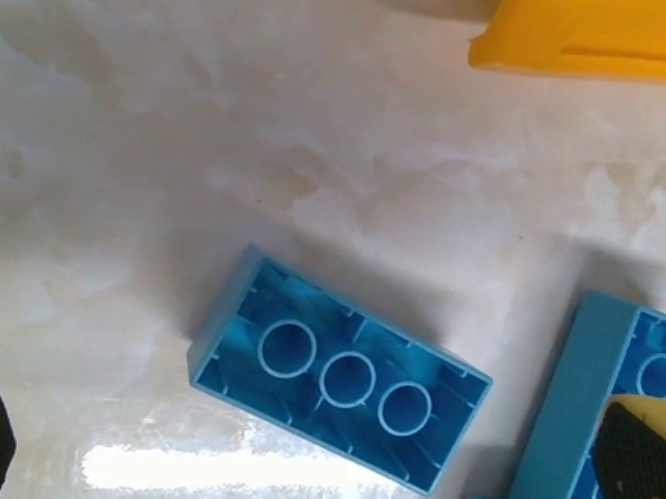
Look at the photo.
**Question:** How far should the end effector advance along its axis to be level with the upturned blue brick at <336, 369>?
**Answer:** Roughly 40 millimetres.

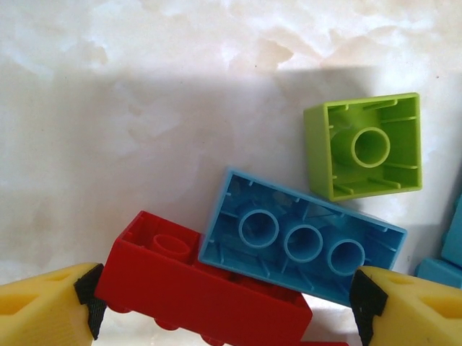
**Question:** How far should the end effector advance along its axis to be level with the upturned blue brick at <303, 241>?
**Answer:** Roughly 10 millimetres.

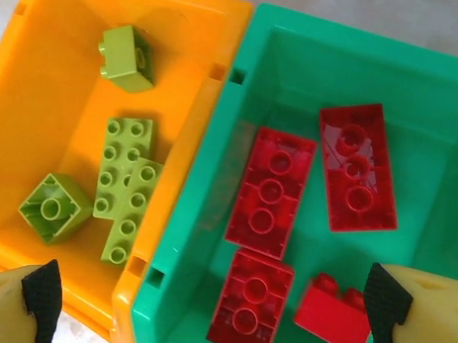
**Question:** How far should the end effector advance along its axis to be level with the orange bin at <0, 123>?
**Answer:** Roughly 121 millimetres.

